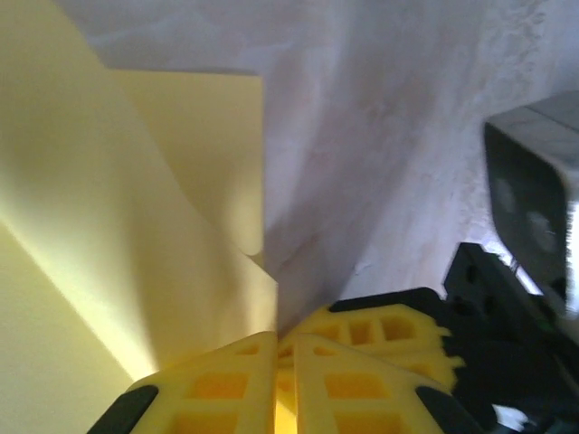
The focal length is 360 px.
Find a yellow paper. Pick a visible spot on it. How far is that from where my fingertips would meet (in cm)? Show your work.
Where the fingertips would meet: pixel (286, 349), depth ≈ 9.4 cm
Yellow paper: pixel (95, 205), depth ≈ 7.1 cm
Forward = object depth - fingertip depth = 7.1 - 9.4 = -2.3 cm
Right of the fingertips ≈ -3.9 cm
Down from the fingertips ≈ -3.7 cm
Straight-line distance = √(forward² + right² + down²) = √((-2.3)² + (-3.9)² + (-3.7)²) = 5.8 cm
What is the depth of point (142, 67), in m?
0.072
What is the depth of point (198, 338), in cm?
10.1
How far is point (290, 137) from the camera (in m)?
0.109
